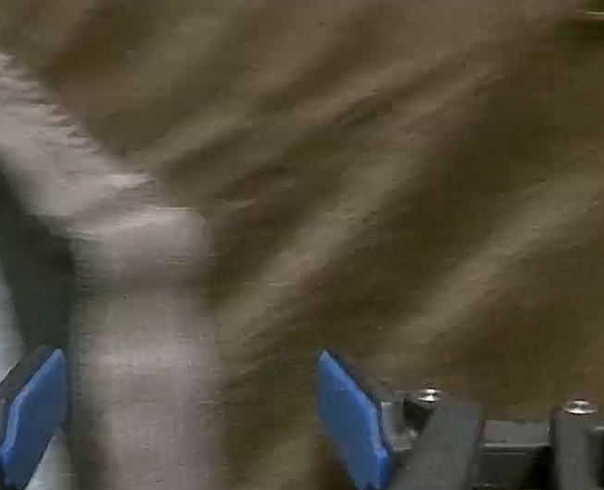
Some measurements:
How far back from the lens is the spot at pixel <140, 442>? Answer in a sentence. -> The camera is separated from the spot at pixel <140, 442> by 22.3 centimeters.
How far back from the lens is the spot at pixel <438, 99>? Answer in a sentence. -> The camera is separated from the spot at pixel <438, 99> by 29.0 centimeters.
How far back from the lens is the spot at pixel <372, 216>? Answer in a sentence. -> The camera is separated from the spot at pixel <372, 216> by 26.4 centimeters.
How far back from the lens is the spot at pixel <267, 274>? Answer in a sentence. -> The camera is separated from the spot at pixel <267, 274> by 25.2 centimeters.
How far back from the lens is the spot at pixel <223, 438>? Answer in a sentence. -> The camera is separated from the spot at pixel <223, 438> by 22.6 centimeters.
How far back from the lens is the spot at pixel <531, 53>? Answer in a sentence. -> The camera is separated from the spot at pixel <531, 53> by 30.5 centimeters.
